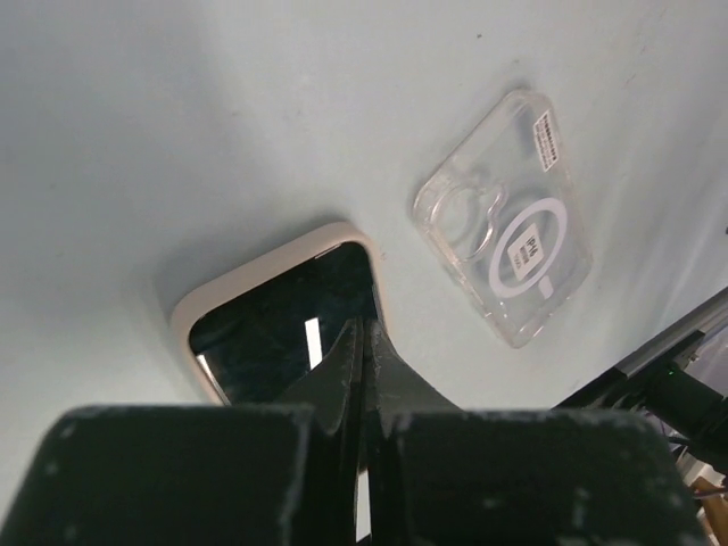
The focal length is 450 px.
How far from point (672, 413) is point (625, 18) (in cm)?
46.4

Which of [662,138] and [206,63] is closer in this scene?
[206,63]

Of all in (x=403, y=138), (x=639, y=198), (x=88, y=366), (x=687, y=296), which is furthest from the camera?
(x=687, y=296)

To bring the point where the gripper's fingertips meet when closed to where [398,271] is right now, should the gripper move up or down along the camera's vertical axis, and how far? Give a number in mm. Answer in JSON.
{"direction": "up", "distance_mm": 20}

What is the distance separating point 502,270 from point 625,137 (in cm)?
10.6

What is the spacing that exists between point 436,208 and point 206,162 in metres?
0.096

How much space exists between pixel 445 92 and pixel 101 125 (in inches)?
4.36

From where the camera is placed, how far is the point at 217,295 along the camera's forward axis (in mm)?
138

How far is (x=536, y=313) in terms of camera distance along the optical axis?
275 millimetres

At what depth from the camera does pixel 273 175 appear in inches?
5.46

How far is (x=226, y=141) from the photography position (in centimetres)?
12.6

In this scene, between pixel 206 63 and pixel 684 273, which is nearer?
pixel 206 63

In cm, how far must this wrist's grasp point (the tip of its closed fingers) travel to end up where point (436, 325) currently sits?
8.9

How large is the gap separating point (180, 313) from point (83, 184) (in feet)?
0.149

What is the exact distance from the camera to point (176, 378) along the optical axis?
0.512 feet

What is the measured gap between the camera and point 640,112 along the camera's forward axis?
0.240m

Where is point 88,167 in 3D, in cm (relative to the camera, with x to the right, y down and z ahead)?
(-7.0, -2.7, 11.0)

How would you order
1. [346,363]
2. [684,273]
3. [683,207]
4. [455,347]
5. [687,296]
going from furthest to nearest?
[687,296], [684,273], [683,207], [455,347], [346,363]

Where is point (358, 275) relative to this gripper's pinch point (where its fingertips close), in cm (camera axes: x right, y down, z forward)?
(-0.2, -1.8, 1.5)

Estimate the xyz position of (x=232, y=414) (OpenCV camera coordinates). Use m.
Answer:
(-0.011, 0.011, 0.035)

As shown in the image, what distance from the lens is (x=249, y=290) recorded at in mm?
141

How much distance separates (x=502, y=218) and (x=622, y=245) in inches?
6.13

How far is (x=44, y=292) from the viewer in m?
0.118

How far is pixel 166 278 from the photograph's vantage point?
13.6cm

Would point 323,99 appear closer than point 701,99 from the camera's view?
Yes

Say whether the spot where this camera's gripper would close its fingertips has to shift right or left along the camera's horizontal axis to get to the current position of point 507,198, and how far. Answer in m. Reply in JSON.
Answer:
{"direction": "right", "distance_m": 0.067}

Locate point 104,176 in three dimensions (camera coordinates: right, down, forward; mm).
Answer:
(-68, -26, 113)
